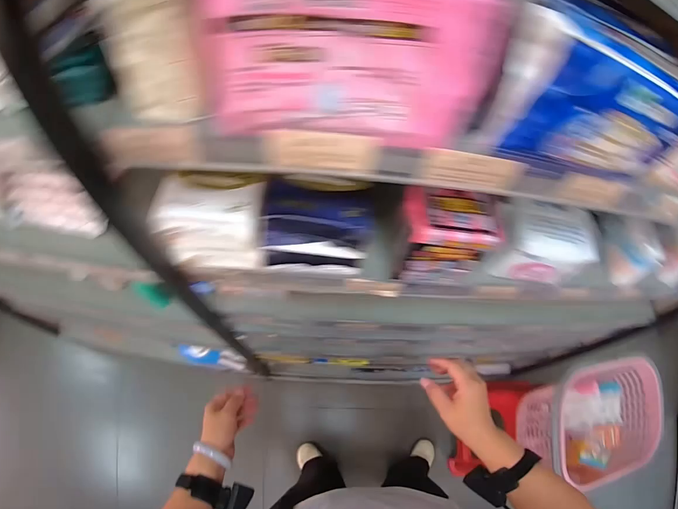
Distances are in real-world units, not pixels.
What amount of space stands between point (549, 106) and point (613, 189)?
0.372 feet

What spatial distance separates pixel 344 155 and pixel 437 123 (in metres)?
0.053

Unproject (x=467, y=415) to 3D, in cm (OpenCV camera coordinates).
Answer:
(15.7, 20.2, 39.3)

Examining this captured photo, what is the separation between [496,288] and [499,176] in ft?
0.689

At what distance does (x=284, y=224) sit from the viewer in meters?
0.289

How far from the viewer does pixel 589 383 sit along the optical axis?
0.779m

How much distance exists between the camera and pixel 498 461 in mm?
360

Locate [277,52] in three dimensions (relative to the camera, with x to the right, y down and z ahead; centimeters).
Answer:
(-2.6, -8.4, 13.1)

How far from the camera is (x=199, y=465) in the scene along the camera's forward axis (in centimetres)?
38.3

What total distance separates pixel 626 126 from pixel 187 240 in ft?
1.112

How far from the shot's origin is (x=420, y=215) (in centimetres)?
28.9

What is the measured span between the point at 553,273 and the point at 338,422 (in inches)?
55.59

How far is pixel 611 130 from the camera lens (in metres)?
0.136

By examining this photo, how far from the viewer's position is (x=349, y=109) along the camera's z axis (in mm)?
163

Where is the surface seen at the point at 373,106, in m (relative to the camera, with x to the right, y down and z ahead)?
(0.016, -0.071, 0.161)

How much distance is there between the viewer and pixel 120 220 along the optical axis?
27.4cm

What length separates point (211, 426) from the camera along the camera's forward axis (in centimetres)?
43.0
